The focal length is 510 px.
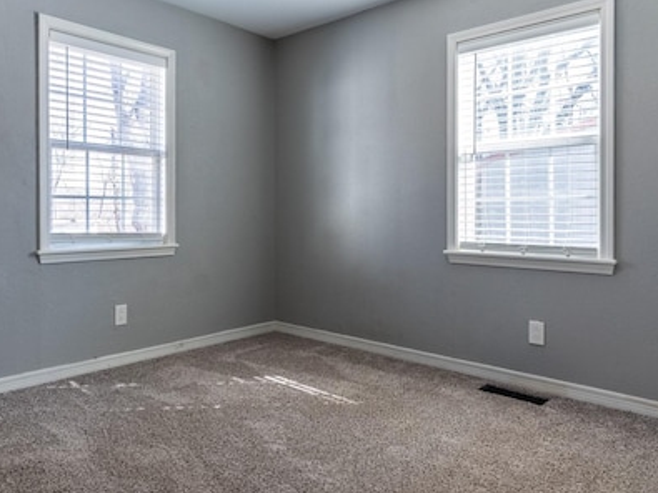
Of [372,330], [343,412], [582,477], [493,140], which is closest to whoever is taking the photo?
[582,477]

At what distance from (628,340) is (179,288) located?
279 cm

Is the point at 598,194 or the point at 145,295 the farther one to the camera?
the point at 145,295

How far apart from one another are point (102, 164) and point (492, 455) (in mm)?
2744

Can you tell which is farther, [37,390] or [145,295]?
[145,295]

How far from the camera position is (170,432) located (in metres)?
2.35

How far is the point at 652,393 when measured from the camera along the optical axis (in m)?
2.69

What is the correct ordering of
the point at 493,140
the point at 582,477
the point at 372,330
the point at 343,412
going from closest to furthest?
the point at 582,477 < the point at 343,412 < the point at 493,140 < the point at 372,330

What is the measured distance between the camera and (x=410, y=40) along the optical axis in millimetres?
3455

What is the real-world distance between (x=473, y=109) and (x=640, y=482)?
2.12 metres

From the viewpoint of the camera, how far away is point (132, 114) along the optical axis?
3339mm

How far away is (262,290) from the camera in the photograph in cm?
432

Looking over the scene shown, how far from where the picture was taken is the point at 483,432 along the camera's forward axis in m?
2.46

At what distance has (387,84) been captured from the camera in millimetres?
3595

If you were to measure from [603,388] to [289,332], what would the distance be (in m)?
2.32

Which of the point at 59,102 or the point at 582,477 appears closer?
the point at 582,477

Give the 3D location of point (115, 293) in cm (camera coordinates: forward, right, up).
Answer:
(330, -141, -31)

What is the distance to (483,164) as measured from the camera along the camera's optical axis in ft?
10.5

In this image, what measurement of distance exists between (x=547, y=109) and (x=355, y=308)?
1874 mm

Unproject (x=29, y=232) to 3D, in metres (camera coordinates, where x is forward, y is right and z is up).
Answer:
(2.85, -1.74, 0.08)

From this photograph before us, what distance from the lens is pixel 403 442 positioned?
2.33 metres

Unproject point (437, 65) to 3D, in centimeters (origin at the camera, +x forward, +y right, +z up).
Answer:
(334, 70, 119)

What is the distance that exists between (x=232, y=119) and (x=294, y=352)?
1.88 metres
